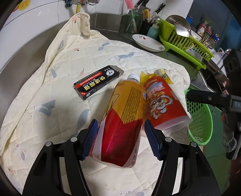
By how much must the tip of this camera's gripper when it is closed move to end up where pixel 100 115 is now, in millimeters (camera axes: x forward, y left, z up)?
(53, 41, -3)

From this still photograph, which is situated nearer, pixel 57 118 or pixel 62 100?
pixel 57 118

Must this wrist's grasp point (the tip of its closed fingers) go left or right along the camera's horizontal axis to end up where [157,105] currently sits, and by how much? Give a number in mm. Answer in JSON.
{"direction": "right", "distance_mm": 61}

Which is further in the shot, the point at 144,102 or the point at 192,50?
the point at 192,50

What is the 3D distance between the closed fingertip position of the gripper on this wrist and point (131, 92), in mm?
50

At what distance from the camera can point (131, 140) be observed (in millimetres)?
108

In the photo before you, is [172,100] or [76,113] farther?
[76,113]

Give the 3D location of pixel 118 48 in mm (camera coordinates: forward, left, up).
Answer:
(336, 9, 195)

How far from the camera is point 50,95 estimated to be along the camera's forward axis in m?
0.181

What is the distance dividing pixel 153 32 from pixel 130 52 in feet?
1.044

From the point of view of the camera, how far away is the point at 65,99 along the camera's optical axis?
0.607 ft

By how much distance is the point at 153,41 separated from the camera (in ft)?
1.501

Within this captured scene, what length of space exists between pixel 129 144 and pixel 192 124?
543 millimetres

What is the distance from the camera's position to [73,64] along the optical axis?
0.246 m

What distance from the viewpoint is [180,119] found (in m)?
0.116

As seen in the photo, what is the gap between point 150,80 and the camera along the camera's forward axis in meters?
0.184

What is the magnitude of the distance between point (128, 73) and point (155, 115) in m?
0.161

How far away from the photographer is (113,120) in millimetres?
119

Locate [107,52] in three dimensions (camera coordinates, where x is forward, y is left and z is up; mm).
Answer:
(306, 49, 161)

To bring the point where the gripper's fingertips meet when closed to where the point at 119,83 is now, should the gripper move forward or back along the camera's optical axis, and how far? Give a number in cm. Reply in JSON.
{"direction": "forward", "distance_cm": 4.1}

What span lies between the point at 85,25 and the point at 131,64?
25.8cm

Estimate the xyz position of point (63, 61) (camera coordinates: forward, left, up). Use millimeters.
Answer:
(246, 191, 115)

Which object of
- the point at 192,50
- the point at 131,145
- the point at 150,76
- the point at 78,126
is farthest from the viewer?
the point at 192,50

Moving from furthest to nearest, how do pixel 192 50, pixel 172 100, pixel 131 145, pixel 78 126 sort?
pixel 192 50
pixel 78 126
pixel 172 100
pixel 131 145

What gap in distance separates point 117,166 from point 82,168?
0.084 meters

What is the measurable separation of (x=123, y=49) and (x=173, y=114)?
0.314 metres

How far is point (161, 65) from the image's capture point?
33.2cm
